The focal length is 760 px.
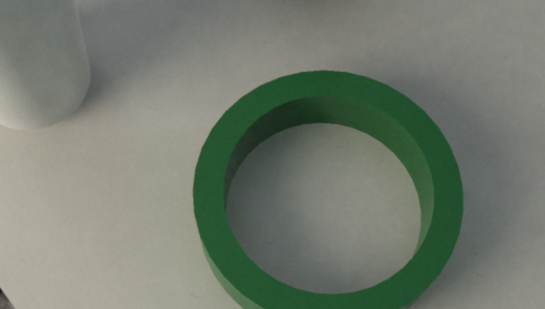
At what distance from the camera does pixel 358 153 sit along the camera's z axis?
30.6 cm

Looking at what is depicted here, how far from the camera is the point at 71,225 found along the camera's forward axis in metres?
0.292

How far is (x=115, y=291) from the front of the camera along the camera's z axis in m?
0.282

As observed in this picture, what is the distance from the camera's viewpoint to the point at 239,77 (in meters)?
0.318

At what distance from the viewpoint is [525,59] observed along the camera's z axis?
0.324 meters

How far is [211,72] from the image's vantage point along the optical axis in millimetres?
319

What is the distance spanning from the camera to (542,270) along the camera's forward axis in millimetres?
288

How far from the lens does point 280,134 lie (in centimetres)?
30.9
